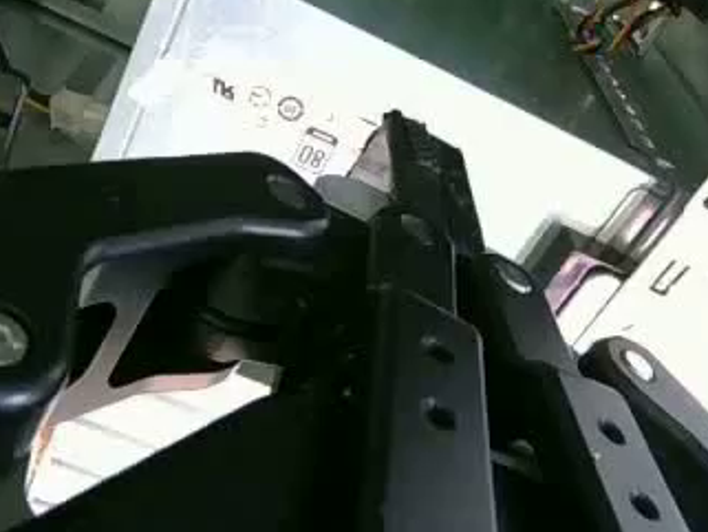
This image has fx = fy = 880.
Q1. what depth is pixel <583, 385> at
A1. 3.8 inches

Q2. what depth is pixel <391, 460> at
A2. 2.9 inches

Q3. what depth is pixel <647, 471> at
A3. 3.4 inches

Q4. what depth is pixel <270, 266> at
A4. 4.2 inches

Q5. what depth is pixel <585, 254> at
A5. 9.0 inches

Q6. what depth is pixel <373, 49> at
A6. 8.2 inches

